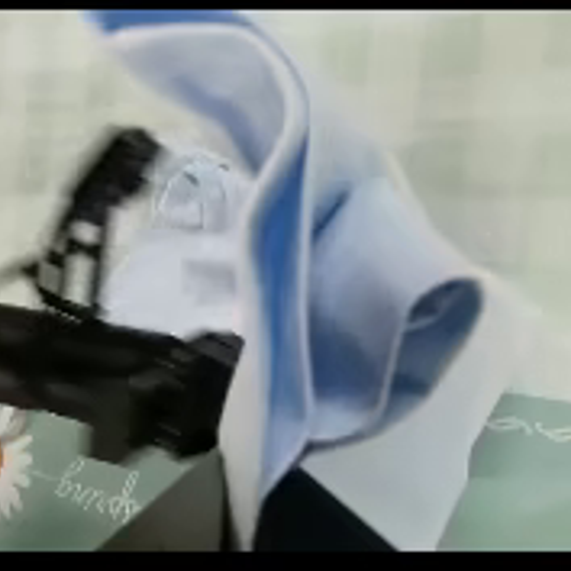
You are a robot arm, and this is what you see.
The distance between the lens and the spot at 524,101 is 47.9 cm.
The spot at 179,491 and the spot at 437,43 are 42.6 cm apart.
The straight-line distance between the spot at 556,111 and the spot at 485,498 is 24.2 cm.
